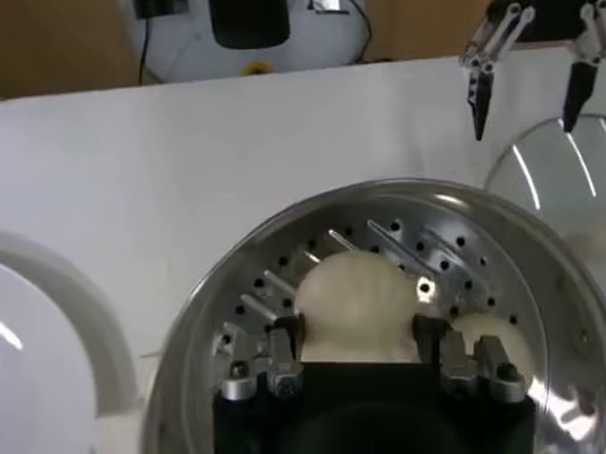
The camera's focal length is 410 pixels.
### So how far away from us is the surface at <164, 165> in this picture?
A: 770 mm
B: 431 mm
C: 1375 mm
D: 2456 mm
B

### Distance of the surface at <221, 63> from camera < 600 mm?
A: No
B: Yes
A

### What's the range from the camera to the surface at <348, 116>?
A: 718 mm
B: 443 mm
B

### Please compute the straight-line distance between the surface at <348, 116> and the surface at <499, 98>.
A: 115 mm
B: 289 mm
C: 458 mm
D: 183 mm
D

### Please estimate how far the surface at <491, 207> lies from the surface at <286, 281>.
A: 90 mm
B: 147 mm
B

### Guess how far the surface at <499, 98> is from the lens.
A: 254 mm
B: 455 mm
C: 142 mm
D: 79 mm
B

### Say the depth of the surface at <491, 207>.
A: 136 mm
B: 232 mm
B

